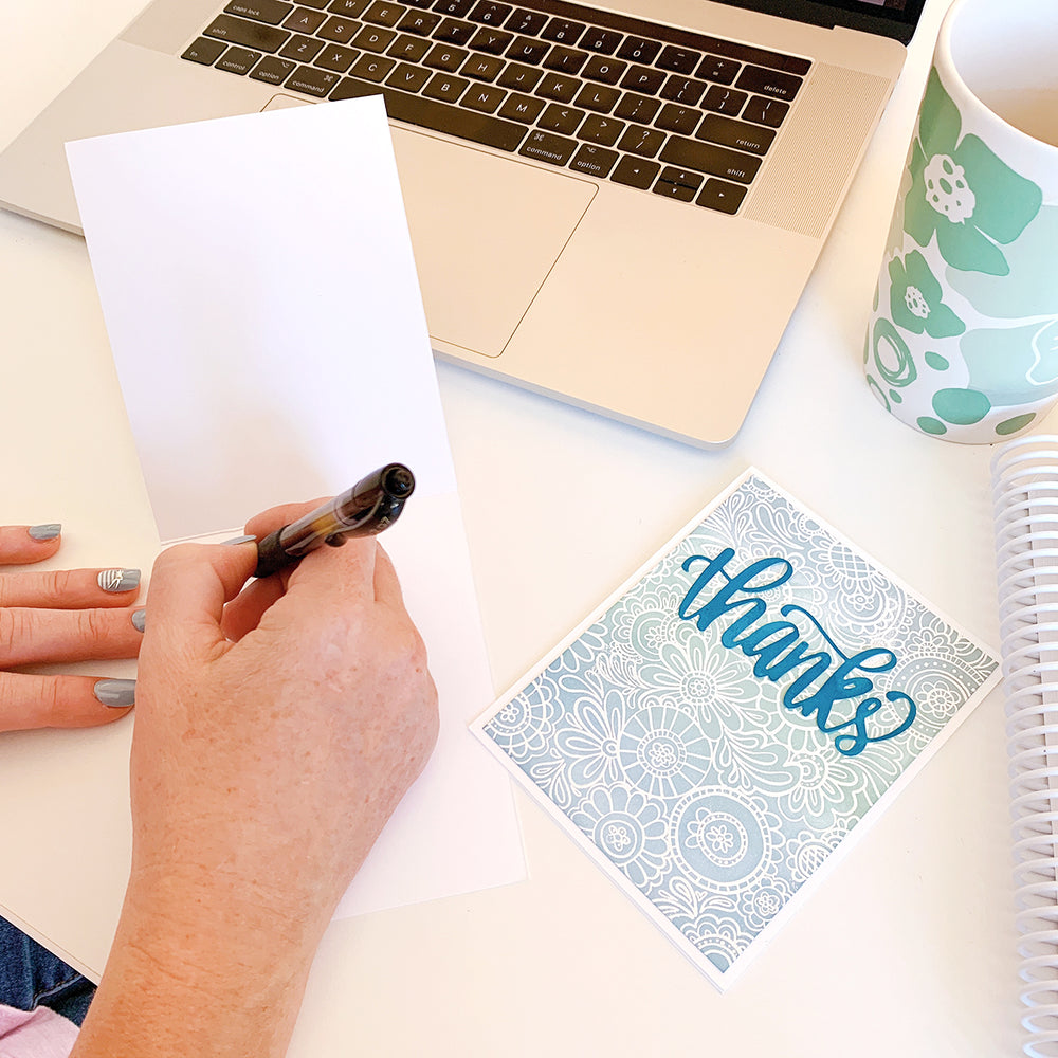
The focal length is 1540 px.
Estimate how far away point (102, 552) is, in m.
0.598
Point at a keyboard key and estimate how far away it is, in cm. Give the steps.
Pixel: (454, 121)
Edge pixels: (331, 97), (522, 140)
Apparent span = sqrt((522 - 331)^2 + (140 - 97)^2) = 196 px
Physical span ≈ 8.6 cm
Distance from the camera = focal length * physical span / apparent span = 1540 * 8.6 / 196 = 67.6 cm
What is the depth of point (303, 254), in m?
0.593
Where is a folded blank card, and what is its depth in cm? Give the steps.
Pixel: (302, 402)
Edge pixels: (200, 123), (486, 885)
Apparent span = sqrt((486 - 200)^2 + (885 - 123)^2) = 814 px
Physical span ≈ 31.1 cm
Distance from the camera = focal length * physical span / apparent span = 1540 * 31.1 / 814 = 58.8 cm
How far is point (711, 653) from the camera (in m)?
0.566
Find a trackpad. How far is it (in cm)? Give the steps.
Pixel: (477, 232)
Edge pixels: (287, 95), (525, 311)
Apparent span = sqrt((525 - 287)^2 + (311 - 95)^2) = 321 px
Physical span ≈ 13.5 cm
Distance from the camera = focal length * physical span / apparent span = 1540 * 13.5 / 321 = 64.8 cm
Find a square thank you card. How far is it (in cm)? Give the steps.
Pixel: (735, 716)
Edge pixels: (591, 852), (892, 577)
Apparent span = sqrt((892 - 591)^2 + (852 - 577)^2) = 408 px
Physical span ≈ 14.6 cm
Distance from the camera = focal length * physical span / apparent span = 1540 * 14.6 / 408 = 55.1 cm
